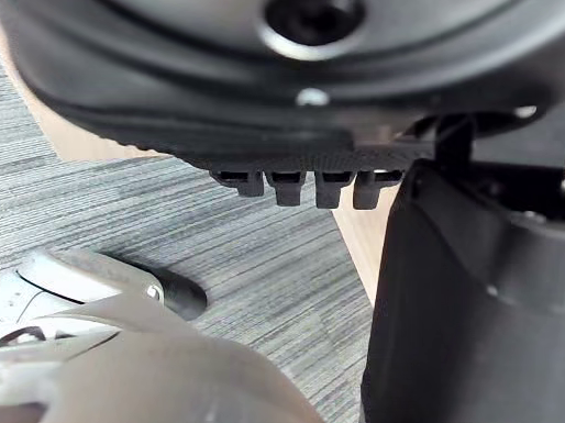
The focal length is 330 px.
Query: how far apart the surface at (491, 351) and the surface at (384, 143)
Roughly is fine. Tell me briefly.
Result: Around 40 millimetres, point to point.
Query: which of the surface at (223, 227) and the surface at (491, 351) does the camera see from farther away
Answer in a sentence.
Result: The surface at (223, 227) is farther.
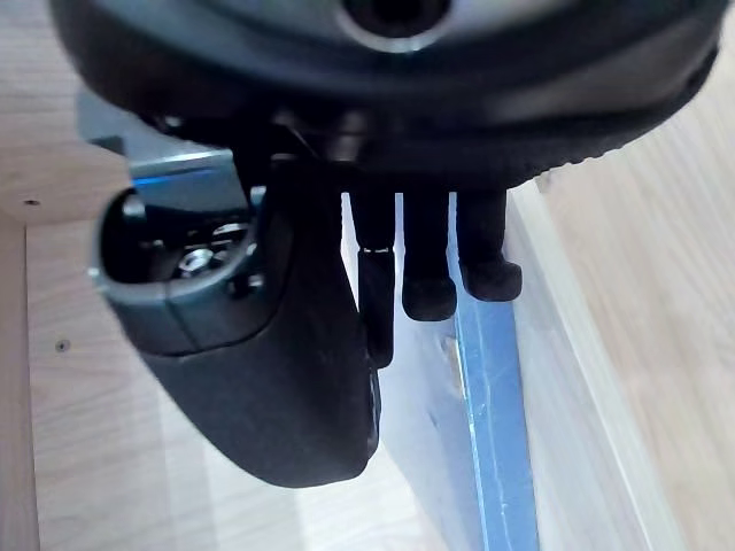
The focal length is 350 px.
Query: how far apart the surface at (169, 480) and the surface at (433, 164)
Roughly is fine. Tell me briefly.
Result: Around 451 millimetres, point to point.
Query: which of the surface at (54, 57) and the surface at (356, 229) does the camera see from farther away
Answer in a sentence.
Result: The surface at (54, 57) is farther.
